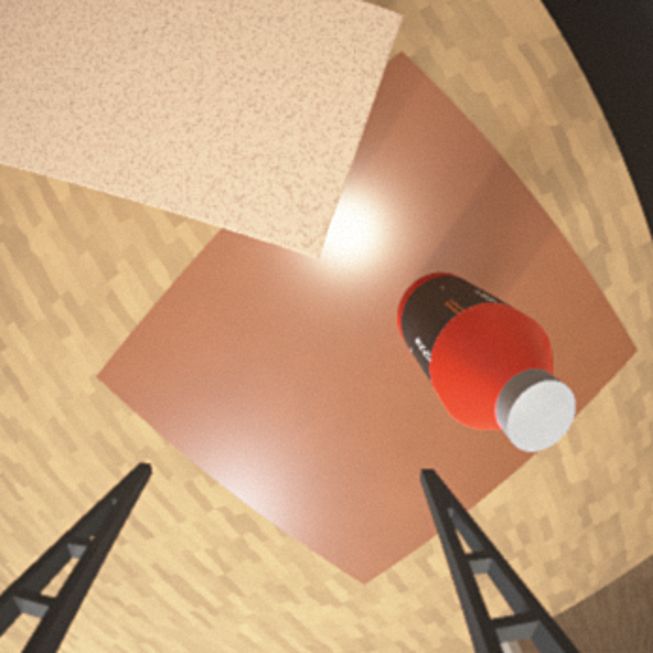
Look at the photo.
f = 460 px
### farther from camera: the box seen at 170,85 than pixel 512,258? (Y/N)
N

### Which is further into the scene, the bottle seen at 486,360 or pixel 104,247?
pixel 104,247

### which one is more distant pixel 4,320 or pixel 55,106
pixel 4,320

